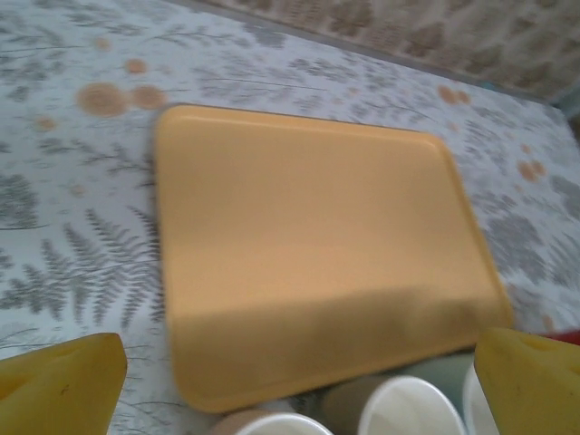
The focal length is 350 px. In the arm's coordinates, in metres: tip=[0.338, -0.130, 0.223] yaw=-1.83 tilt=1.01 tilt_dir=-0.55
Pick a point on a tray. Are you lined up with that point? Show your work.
Tray: pixel (327, 260)
Where the gripper would land, going straight down: (185, 385)
Error right in the picture ≈ 0.122 m
Error up in the picture ≈ 0.114 m
Picture right, in the arm's axes = (cos(yaw), sin(yaw)) = (cos(-1.83), sin(-1.83)) = (-0.256, -0.967)
Picture up, in the arm's axes = (-sin(yaw), cos(yaw)) = (0.967, -0.256)
Move = error right × picture right + error up × picture up = 0.122 × (-0.256, -0.967) + 0.114 × (0.967, -0.256) = (0.079, -0.147) m
Target = tip + move = (0.338, -0.130) + (0.079, -0.147) = (0.417, -0.277) m
Distance to move = √(0.079² + (-0.147)²) = 0.167 m
Lined up (within 0.02 m)? 0.167 ≥ 0.02, so no
